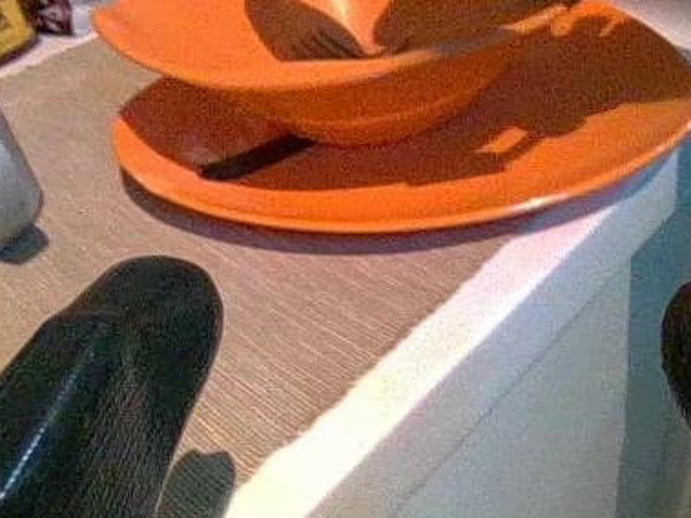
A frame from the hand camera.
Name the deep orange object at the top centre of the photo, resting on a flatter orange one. It is an orange bowl.
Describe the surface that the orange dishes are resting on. They are on a ribbed, beige-brown mat laid over a white surface.
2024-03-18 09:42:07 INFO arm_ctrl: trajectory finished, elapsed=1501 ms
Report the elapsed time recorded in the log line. The elapsed time is 1501 ms.
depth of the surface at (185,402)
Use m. 0.094 m
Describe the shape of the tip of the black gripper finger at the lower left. The tip is rounded.
